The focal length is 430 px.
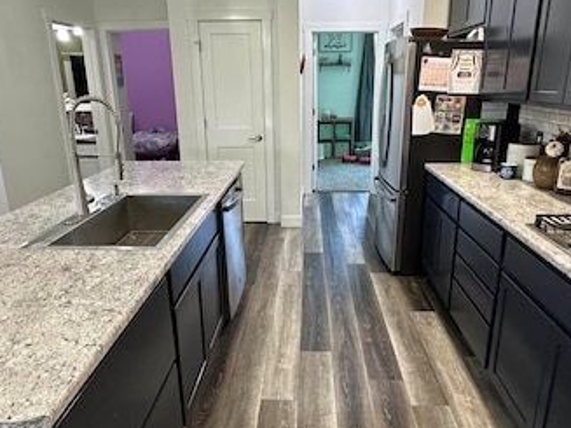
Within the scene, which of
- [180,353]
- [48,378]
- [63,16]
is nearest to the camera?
[48,378]

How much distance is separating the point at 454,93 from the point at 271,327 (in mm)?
1954

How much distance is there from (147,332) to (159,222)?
103 centimetres

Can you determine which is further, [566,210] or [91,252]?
[566,210]

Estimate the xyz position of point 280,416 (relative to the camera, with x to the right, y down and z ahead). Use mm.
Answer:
(-21, 927, 1984)

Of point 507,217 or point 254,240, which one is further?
point 254,240

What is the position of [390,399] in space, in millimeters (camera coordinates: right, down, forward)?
(506, 890, 2070)

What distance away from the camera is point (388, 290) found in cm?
315

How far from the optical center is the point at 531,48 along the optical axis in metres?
2.25

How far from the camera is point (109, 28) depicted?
15.6ft

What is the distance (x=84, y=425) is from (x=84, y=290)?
0.37 metres

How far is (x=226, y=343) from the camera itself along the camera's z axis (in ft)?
8.37

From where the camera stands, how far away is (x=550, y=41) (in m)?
2.09

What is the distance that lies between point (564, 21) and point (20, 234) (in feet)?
8.23

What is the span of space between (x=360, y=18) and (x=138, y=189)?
4.03 meters

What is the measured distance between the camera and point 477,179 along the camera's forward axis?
8.51ft

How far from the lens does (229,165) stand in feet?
9.64

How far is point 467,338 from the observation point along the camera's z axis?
233 cm

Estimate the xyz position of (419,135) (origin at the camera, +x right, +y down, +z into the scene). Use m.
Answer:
(0.94, -0.55, 3.01)

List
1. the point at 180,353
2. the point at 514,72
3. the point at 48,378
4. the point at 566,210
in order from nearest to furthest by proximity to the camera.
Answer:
the point at 48,378, the point at 180,353, the point at 566,210, the point at 514,72

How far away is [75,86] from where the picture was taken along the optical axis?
6.30m

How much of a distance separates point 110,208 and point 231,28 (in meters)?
2.81

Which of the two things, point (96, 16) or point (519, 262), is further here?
point (96, 16)
